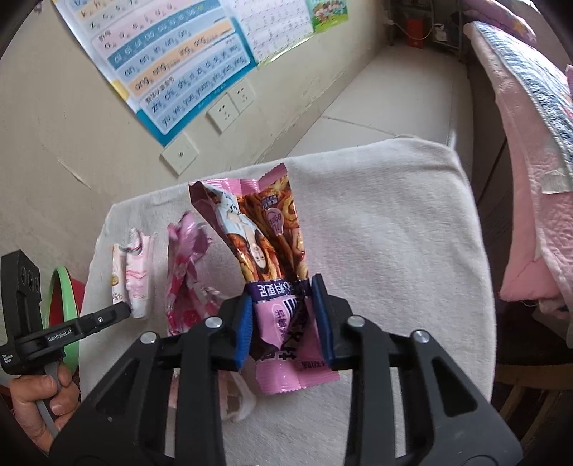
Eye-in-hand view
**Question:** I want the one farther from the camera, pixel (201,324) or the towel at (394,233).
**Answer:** the towel at (394,233)

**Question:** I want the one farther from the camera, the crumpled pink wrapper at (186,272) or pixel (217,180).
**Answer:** the crumpled pink wrapper at (186,272)

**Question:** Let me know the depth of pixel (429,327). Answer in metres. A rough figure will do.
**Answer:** around 0.12 m

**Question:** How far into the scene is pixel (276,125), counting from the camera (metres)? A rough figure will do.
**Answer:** around 0.77 m

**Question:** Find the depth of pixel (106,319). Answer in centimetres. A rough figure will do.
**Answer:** around 15 cm

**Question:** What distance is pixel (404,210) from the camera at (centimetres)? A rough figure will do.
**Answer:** around 17 cm

